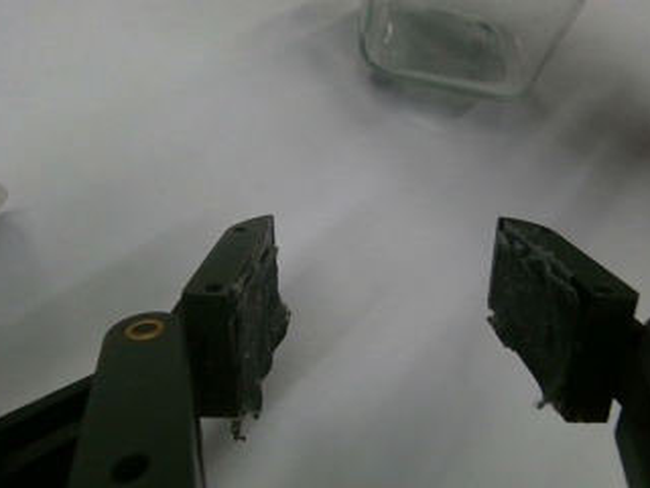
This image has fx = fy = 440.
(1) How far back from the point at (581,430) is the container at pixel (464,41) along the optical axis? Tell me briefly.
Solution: Estimated 7.6 centimeters.
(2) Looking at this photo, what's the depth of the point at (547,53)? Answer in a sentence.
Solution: It's 22.8 centimeters away.
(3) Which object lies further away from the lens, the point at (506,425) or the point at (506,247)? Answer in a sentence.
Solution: The farther one is the point at (506,425).
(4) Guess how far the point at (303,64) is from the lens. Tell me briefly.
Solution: Estimated at 17.7 centimeters.
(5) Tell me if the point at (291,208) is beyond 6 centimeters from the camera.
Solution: yep
